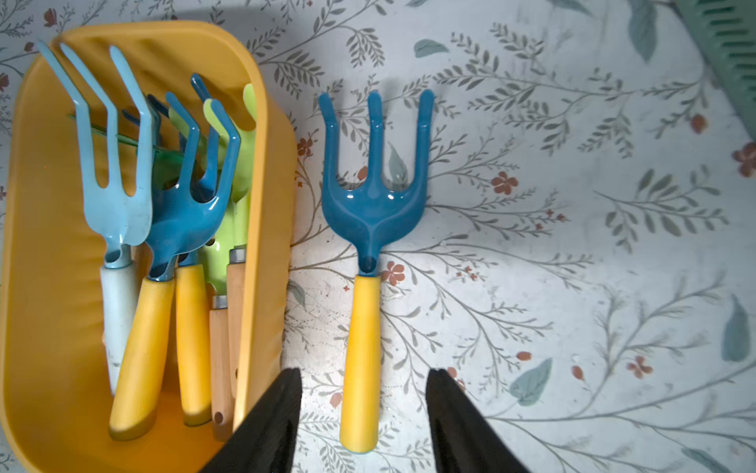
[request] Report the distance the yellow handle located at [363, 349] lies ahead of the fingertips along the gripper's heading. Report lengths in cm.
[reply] 5.9 centimeters
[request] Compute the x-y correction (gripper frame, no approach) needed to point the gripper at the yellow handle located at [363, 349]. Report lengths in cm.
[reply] left: 0.4 centimeters; down: 5.1 centimeters
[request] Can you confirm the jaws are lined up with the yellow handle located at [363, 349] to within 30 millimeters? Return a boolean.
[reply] false
